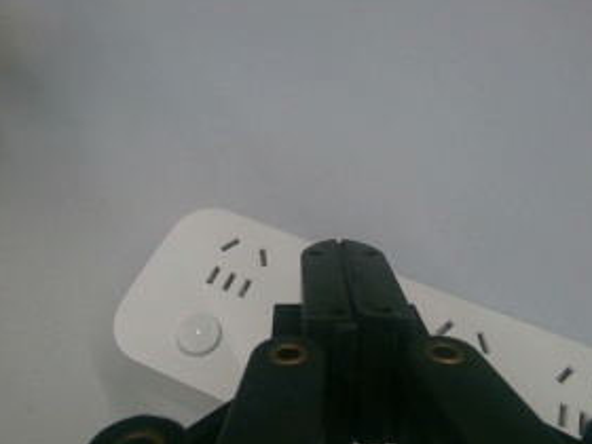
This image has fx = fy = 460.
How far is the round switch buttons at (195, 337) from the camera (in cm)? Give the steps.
Real span: about 1.5 cm
Edges: (183, 350), (214, 319)
Apparent span = sqrt((214 - 183)^2 + (350 - 319)^2) = 44 px
Depth = focal length * real span / apparent span = 460 * 1.5 / 44 = 15.7 cm
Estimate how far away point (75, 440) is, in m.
0.167
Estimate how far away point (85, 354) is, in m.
0.185
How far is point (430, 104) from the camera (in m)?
0.277
